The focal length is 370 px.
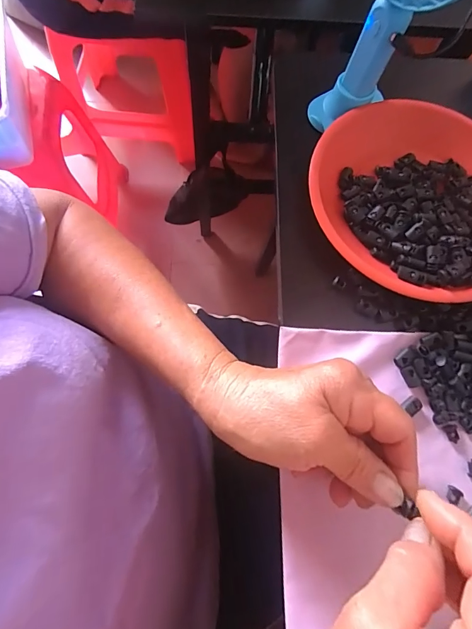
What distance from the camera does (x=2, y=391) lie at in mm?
197

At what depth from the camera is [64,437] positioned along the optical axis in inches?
8.95

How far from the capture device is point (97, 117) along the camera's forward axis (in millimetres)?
982

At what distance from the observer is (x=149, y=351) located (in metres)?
0.265

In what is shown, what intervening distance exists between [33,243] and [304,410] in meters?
0.219

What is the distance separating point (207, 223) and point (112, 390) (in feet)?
2.842

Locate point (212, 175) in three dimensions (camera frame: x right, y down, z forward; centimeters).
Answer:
(-5.8, -34.6, 82.5)

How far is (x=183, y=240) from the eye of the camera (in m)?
1.111

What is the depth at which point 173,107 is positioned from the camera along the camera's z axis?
38.22 inches

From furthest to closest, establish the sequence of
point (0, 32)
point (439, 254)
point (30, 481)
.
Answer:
point (0, 32), point (439, 254), point (30, 481)

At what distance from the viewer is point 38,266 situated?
27.7cm

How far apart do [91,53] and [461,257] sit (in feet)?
4.548

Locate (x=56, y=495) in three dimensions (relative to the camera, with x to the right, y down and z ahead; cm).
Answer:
(-9.5, 8.9, 21.8)

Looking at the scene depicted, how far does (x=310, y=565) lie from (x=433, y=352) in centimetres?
16.7

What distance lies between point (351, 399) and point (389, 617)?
85 millimetres

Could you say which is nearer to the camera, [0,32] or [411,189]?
[411,189]

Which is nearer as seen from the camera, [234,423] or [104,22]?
[234,423]

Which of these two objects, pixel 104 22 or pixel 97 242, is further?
pixel 104 22

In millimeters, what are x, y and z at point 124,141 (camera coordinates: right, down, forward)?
(-362, -569, 1082)

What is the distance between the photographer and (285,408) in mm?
218

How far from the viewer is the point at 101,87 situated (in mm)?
1251

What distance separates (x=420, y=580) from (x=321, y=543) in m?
0.084

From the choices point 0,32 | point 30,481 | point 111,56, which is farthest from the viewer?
point 111,56
